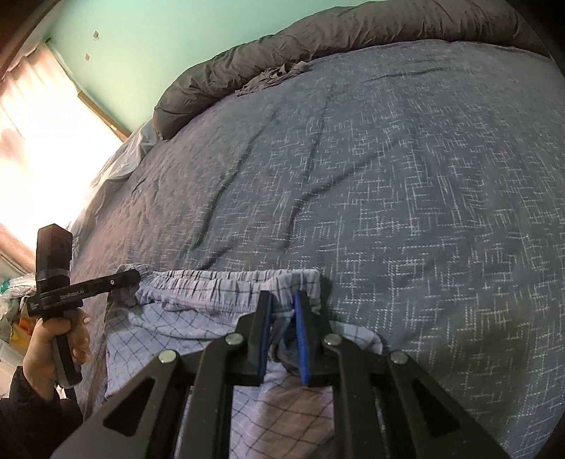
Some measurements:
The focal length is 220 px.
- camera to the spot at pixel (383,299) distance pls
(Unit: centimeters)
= 11
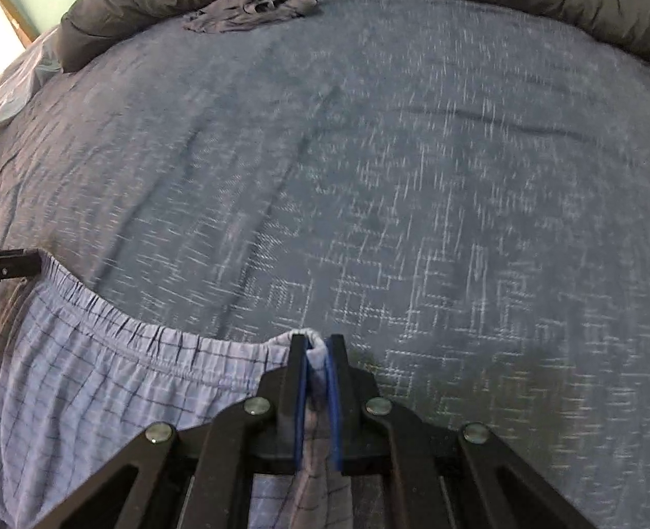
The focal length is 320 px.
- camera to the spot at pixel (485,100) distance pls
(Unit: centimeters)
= 22
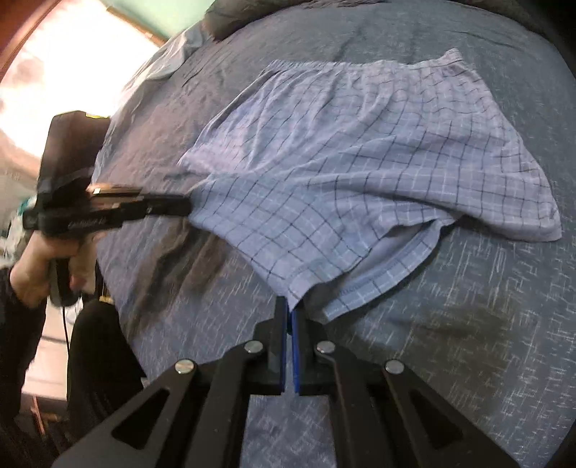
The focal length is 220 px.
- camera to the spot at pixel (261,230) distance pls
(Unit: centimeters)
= 17
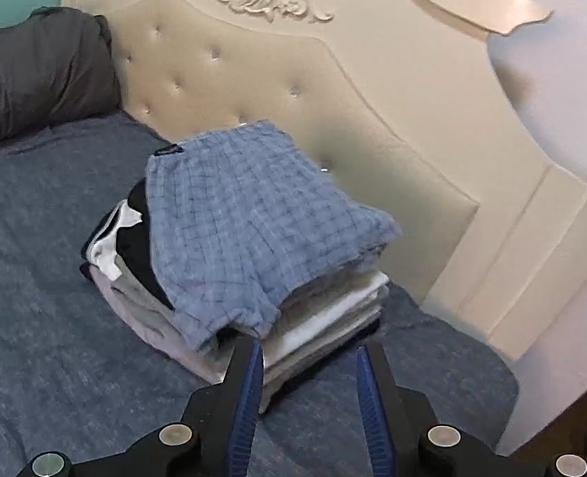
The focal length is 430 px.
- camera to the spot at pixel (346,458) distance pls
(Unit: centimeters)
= 47
